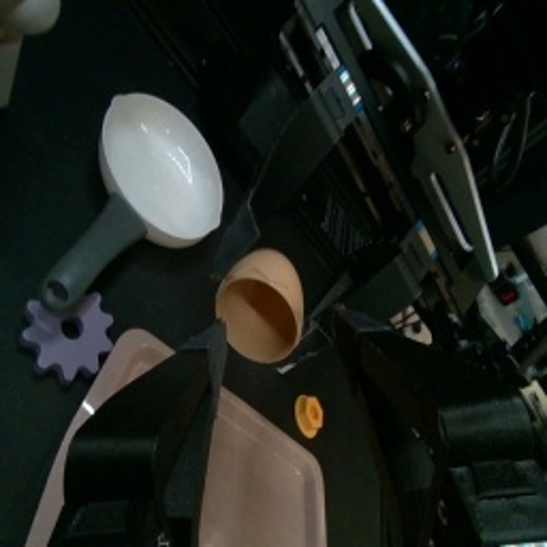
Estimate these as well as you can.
Prompt: If I'm looking through this camera, how far away is pixel <129, 503>? Use m. Just the number.
Response: 0.069

Prompt: If I'm looking through this camera, how far away is pixel <95, 456>? Use m. Just the number.
Response: 0.069

Prompt: If I'm looking through this camera, how far away is pixel <150, 479>? Use m. Just the number.
Response: 0.068

Prompt: If I'm looking through this camera, how far away is pixel <413, 511>? Use m. Just the number.
Response: 0.099

Prompt: If I'm looking through this camera, how far away is pixel <526, 443>? Use m. Just the number.
Response: 0.072

Prompt: If I'm looking through this camera, how far away is pixel <483, 430>? Use m. Just the number.
Response: 0.072

